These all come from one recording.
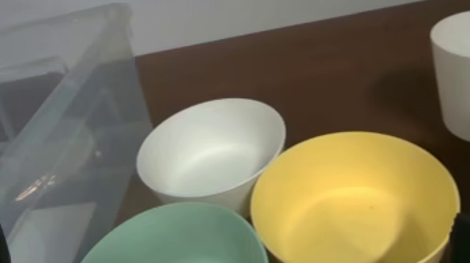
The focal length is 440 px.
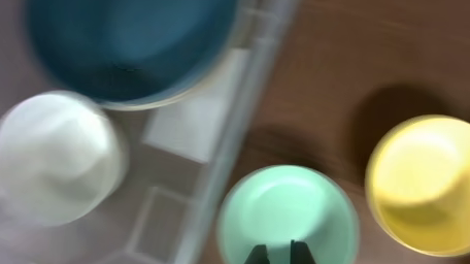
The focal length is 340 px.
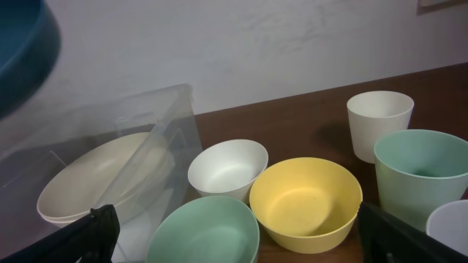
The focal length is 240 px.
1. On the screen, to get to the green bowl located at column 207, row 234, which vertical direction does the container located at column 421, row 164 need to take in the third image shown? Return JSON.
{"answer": "down"}
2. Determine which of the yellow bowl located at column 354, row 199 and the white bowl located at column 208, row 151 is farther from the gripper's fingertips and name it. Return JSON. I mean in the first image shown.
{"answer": "white bowl"}
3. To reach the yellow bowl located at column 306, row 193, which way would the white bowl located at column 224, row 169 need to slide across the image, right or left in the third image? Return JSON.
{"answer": "right"}
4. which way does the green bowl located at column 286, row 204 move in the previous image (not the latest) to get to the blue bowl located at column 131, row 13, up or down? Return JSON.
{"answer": "up"}
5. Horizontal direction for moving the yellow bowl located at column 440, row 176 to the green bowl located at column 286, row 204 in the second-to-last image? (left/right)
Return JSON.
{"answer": "left"}
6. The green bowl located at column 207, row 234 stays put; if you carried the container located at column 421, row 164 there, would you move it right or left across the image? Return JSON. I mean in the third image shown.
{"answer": "left"}
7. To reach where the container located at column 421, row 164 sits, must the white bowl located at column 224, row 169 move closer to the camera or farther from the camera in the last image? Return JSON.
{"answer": "closer"}
